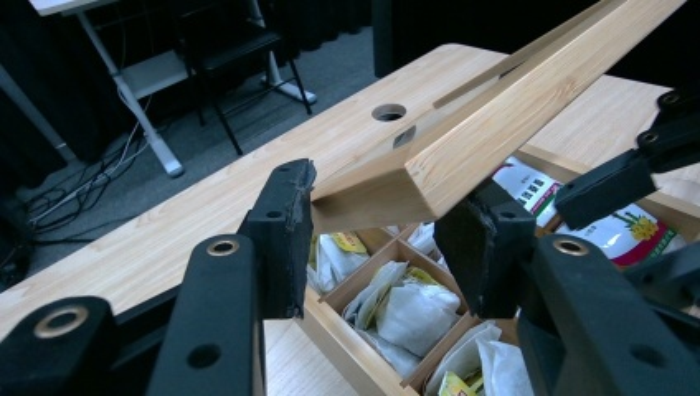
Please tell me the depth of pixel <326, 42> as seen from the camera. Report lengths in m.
2.66 m

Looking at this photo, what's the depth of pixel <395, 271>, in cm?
23 cm

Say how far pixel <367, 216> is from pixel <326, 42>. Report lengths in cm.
282 cm

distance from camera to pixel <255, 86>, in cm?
223 cm

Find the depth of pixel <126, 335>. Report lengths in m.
0.06 m

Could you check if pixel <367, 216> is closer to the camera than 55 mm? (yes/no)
No

